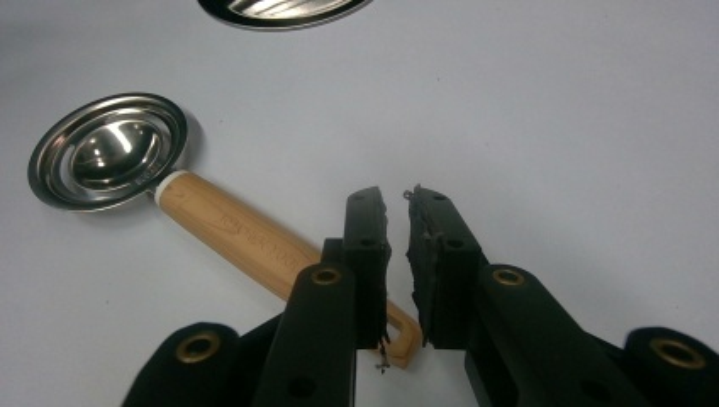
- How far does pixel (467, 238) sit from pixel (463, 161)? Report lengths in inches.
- Roughly 4.1 in in a straight line.
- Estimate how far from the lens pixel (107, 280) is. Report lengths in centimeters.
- Maybe 15.9 cm.
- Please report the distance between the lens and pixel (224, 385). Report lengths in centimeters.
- It's about 5.2 cm away.
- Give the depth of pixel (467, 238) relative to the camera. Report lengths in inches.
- Around 3.1 in.
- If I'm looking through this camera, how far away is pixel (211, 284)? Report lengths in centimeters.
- About 15.4 cm.
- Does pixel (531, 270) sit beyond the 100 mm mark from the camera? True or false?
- true
